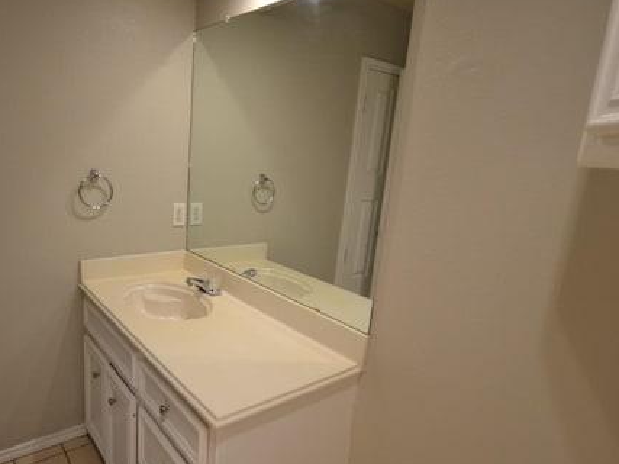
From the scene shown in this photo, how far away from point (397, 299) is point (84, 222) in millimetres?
1315

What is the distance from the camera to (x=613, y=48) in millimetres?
647

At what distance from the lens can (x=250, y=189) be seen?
6.04 ft

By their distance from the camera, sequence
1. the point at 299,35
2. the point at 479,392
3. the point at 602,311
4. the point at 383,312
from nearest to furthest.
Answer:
the point at 602,311 → the point at 479,392 → the point at 383,312 → the point at 299,35

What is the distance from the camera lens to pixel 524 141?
0.94 m

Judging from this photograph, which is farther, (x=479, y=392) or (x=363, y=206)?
(x=363, y=206)

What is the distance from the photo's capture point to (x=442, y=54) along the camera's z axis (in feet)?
3.49

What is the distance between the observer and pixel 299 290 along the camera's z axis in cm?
152

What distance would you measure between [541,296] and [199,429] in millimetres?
837

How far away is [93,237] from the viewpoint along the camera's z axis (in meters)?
1.66

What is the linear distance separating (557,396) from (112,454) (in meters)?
1.52

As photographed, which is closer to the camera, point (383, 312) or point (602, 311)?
point (602, 311)

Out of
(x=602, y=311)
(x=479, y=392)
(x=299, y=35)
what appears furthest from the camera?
(x=299, y=35)

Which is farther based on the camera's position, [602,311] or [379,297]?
[379,297]

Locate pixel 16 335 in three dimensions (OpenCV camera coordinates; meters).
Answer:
(-1.24, 0.44, 1.52)

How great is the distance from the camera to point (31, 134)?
56.3 inches

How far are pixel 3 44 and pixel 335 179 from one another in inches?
51.0

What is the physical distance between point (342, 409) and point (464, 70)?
99cm

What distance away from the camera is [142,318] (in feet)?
4.48

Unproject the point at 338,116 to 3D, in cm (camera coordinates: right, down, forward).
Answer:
(9, -40, 144)

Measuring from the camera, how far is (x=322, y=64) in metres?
1.51

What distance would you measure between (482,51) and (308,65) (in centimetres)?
73

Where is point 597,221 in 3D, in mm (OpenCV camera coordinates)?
(537, -18, 857)
